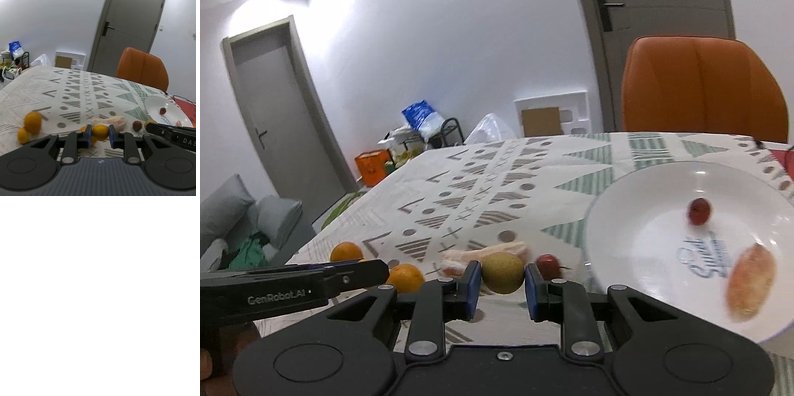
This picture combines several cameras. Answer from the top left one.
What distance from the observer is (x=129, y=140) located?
8.6 cm

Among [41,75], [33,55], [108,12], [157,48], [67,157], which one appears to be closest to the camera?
[67,157]

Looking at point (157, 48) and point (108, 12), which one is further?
point (157, 48)

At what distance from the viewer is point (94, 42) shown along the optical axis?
1490mm

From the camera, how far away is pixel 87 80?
0.428 meters

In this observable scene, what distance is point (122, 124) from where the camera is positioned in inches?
9.74

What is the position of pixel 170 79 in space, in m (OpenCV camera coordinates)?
(0.849, -0.228, 1.115)

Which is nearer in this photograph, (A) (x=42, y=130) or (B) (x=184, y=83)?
(A) (x=42, y=130)

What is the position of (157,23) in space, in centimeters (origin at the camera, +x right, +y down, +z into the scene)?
(92.6, -119.3, 130.5)

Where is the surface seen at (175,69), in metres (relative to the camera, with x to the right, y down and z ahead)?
(0.879, -0.328, 1.028)

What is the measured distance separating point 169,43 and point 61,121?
5.015 feet

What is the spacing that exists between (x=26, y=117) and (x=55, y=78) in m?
0.238

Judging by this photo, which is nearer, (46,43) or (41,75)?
(41,75)

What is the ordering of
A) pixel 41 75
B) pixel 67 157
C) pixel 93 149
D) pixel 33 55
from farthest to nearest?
pixel 33 55 > pixel 41 75 > pixel 93 149 > pixel 67 157

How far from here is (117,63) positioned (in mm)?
1682

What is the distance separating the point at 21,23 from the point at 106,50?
1.494m

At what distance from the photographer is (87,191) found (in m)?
0.036

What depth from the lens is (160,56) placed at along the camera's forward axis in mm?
1311

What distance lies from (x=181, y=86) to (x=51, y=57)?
1.783 metres

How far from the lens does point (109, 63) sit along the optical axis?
1676 millimetres

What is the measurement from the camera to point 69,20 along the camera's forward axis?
128.8 cm

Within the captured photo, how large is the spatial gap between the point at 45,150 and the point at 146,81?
34.40 inches

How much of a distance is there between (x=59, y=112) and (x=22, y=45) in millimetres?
1854
